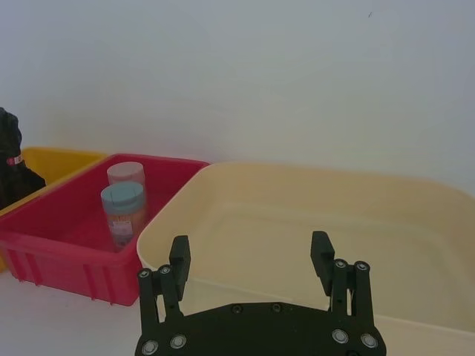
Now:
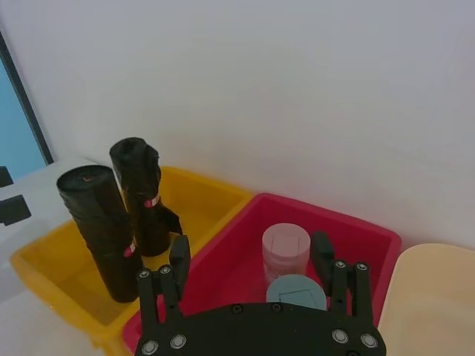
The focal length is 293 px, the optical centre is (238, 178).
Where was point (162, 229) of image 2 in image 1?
[27, 187]
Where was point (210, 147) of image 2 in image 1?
[71, 124]
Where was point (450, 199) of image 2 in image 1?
[230, 133]
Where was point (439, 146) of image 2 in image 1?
[215, 98]
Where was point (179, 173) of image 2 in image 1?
[45, 149]
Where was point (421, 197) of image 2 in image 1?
[215, 135]
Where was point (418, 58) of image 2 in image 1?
[191, 43]
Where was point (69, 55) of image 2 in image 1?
out of view
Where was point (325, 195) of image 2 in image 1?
[161, 147]
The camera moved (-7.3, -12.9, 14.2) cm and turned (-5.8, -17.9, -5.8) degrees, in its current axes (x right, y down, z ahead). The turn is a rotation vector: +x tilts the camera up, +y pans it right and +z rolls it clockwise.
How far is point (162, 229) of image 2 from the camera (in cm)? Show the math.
In image 1: (27, 187)
Lens distortion: small
With the camera's turn undone = (27, 187) rotated by (5.8, 17.9, 5.8) degrees = (144, 144)
Shift in y = 144 - 229 = -85 px
Pixels from centre = 144 - 178 = -34 px
Depth = (focal length · move down - pixels from centre · move ahead) / shift = (293 · (-12.9) - (-34) · 14.2) / (-85) = (-3779.7 - (-482.8)) / (-85) = -3296.9 / (-85) = 38.8 cm
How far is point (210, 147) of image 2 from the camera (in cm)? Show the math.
In image 1: (71, 124)
Lens distortion: small
With the camera's turn undone = (71, 124) rotated by (5.8, 17.9, 5.8) degrees = (181, 89)
Shift in y = 89 - 147 = -58 px
Pixels from centre = 89 - 178 = -89 px
Depth = (focal length · move down - pixels from centre · move ahead) / shift = (293 · (-12.9) - (-89) · 14.2) / (-58) = (-3779.7 - (-1263.8)) / (-58) = -2515.9 / (-58) = 43.4 cm
